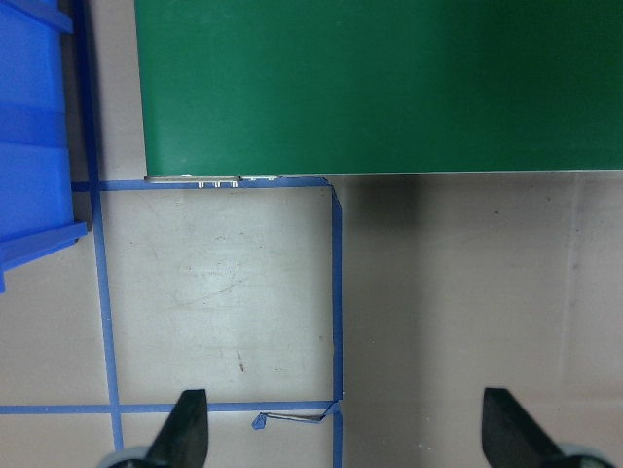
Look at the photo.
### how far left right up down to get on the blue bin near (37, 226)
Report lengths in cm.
Left by 25.2 cm and up by 3.9 cm.

